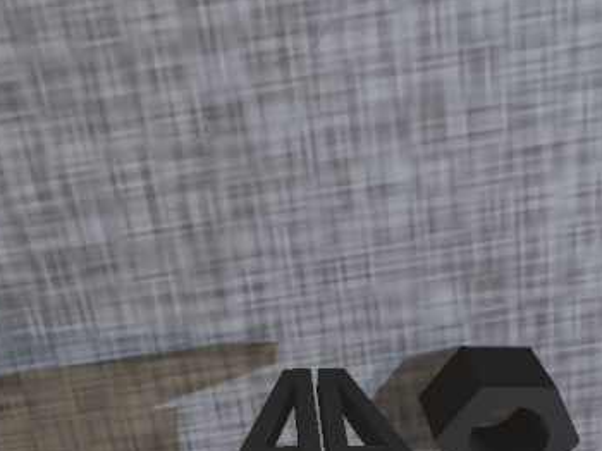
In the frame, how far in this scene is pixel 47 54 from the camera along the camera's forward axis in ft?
0.32

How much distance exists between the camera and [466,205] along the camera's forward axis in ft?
0.37

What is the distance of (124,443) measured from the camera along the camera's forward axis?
12.6cm

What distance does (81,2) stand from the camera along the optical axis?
95mm

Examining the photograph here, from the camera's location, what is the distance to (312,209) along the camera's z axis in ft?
0.36

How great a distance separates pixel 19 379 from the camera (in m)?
0.12

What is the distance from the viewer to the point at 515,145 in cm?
11.0

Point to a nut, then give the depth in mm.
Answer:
(508, 441), 128 mm

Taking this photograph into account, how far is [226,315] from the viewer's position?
0.386 feet
